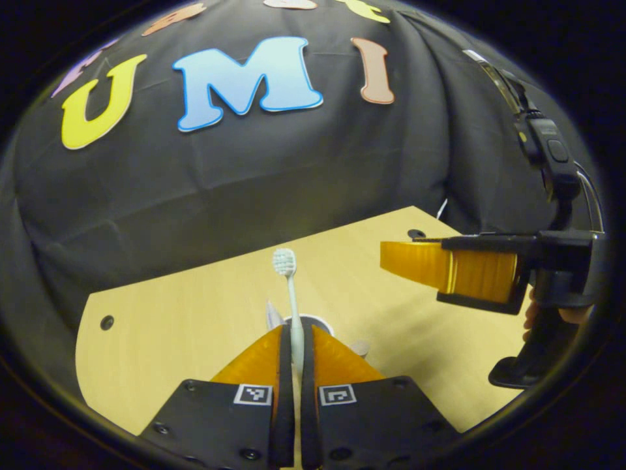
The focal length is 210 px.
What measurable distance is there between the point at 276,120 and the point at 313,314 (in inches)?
21.26

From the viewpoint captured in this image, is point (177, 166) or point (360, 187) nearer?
point (177, 166)

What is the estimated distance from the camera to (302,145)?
1.754ft

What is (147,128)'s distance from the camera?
347mm

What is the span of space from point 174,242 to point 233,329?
15.11 inches

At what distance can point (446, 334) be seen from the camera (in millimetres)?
267

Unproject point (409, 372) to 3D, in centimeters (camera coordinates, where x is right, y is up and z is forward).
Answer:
(15.3, -23.4, 22.2)

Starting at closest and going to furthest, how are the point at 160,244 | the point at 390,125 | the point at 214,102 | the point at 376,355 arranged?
the point at 376,355
the point at 214,102
the point at 160,244
the point at 390,125

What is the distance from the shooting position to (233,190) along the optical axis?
0.526 meters

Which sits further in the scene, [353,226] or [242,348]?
[353,226]

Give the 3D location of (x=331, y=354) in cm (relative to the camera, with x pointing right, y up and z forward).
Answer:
(1.2, -7.7, 9.9)

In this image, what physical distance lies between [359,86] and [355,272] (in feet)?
2.052

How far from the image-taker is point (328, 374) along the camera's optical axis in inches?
3.11

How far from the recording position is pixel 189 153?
1.429ft

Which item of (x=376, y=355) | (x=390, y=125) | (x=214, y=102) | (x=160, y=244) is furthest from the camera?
(x=390, y=125)

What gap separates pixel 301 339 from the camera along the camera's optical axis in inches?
4.63

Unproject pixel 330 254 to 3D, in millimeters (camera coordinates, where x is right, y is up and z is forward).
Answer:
(42, -53, 495)

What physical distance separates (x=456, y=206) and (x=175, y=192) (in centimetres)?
104.6

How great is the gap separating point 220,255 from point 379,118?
0.724m

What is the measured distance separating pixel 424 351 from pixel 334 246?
35.3cm

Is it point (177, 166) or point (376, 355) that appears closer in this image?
point (376, 355)

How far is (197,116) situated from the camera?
396mm

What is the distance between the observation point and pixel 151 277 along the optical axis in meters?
0.526
